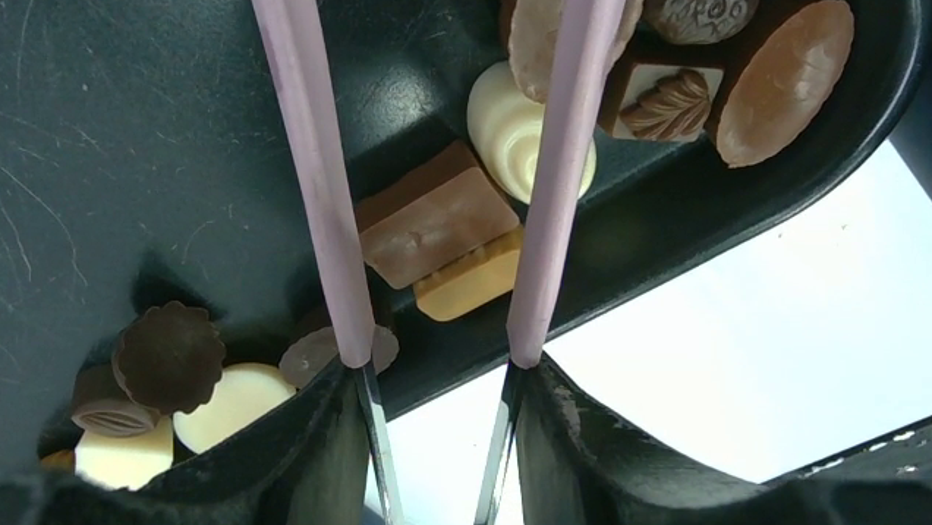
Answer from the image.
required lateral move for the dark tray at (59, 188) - Left
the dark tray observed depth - 14.4 cm
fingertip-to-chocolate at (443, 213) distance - 3.1 cm
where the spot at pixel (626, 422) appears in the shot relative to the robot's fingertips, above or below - Below
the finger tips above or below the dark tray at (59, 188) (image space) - Below
